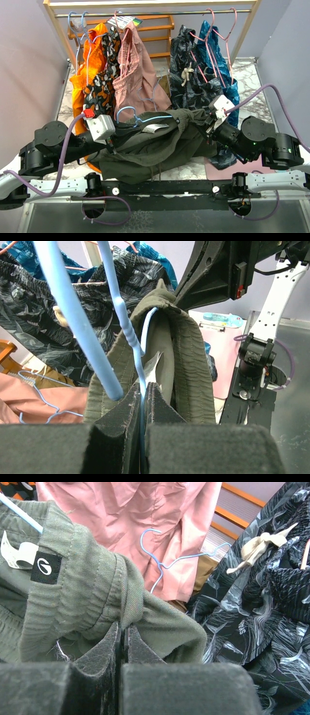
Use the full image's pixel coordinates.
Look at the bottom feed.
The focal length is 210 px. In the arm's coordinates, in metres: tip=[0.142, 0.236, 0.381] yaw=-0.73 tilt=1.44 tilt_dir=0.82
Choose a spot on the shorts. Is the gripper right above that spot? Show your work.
Shorts: pixel (87, 574)
Going straight down, the gripper lands at: (126, 626)
Offset right in the image ≈ -0.027 m
Offset up in the image ≈ 0.021 m
Image right, in the arm's axes = (cos(yaw), sin(yaw)) = (cos(-0.73), sin(-0.73)) = (0.745, -0.667)
Image up, in the arm's axes = (-sin(yaw), cos(yaw)) = (0.667, 0.745)
Move = offset right * image right + offset up * image up = -0.027 * (0.745, -0.667) + 0.021 * (0.667, 0.745) = (-0.006, 0.034) m
Target = tip + move = (0.142, 0.236) + (-0.006, 0.034) = (0.136, 0.270) m
Distance to move = sqrt((-0.006)^2 + 0.034^2) = 0.035 m
Lined up (within 0.02 m)? 0.035 >= 0.02, so no
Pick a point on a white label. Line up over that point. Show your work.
White label: pixel (21, 552)
Going straight down, the gripper lands at: (126, 626)
Offset right in the image ≈ -0.081 m
Offset up in the image ≈ 0.052 m
Image right, in the arm's axes = (cos(yaw), sin(yaw)) = (cos(-0.73), sin(-0.73)) = (0.745, -0.667)
Image up, in the arm's axes = (-sin(yaw), cos(yaw)) = (0.667, 0.745)
Move = offset right * image right + offset up * image up = -0.081 * (0.745, -0.667) + 0.052 * (0.667, 0.745) = (-0.026, 0.093) m
Target = tip + move = (0.142, 0.236) + (-0.026, 0.093) = (0.116, 0.329) m
Distance to move = sqrt((-0.026)^2 + 0.093^2) = 0.097 m
Lined up to begin with (within 0.02 m)? 0.097 >= 0.02, so no
